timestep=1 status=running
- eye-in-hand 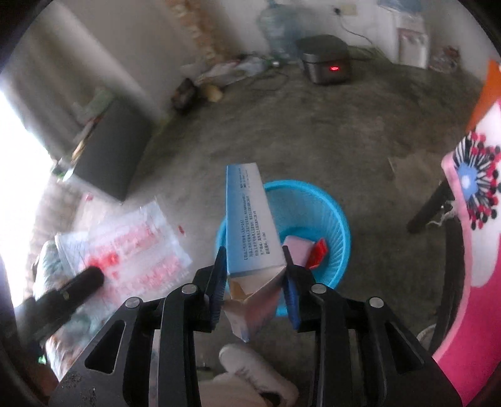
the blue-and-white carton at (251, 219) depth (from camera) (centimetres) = 12.0
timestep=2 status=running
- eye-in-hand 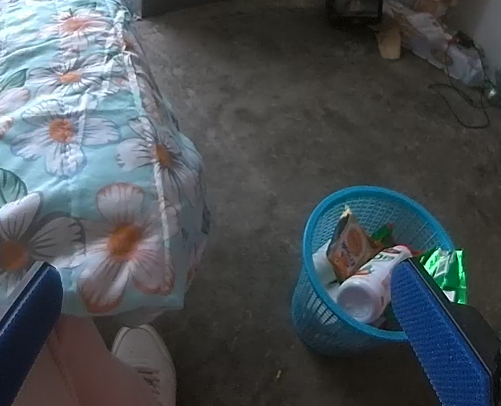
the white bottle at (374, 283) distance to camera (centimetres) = 49.8
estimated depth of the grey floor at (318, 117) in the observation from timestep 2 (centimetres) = 105.2
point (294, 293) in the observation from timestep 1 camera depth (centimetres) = 7.6
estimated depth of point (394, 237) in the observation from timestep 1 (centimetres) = 43.3
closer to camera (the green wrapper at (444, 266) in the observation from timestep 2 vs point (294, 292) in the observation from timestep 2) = green wrapper at (444, 266) in the observation from timestep 2
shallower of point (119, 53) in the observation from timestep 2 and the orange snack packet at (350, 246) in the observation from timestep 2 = point (119, 53) in the observation from timestep 2
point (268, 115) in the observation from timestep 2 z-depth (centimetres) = 101.9
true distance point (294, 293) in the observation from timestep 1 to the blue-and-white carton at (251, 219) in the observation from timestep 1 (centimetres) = 5.7
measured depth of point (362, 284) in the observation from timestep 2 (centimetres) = 49.6
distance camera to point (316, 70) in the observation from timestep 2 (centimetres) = 118.1
